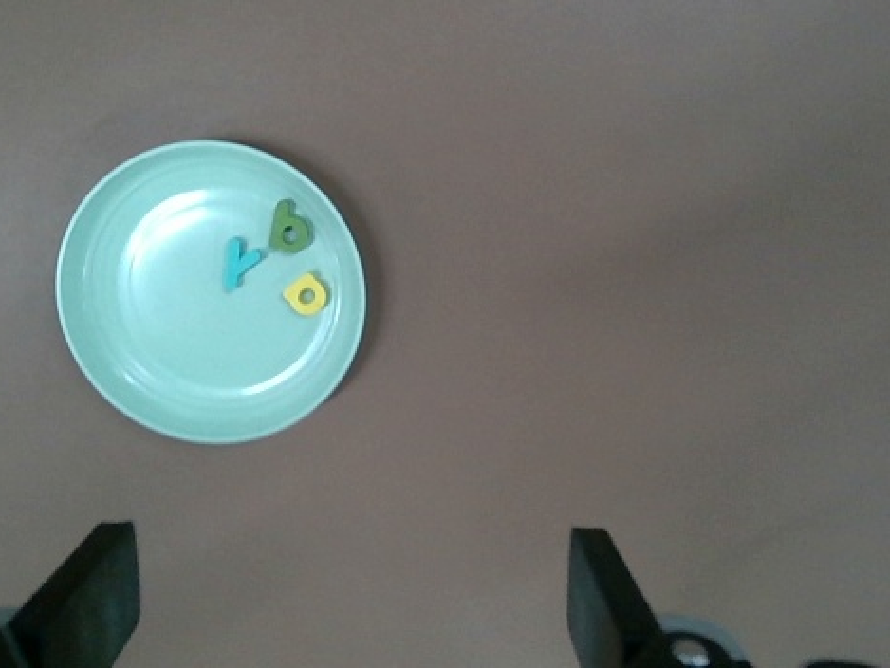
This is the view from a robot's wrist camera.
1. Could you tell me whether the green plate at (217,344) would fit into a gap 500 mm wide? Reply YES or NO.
YES
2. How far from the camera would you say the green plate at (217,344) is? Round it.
0.50 m
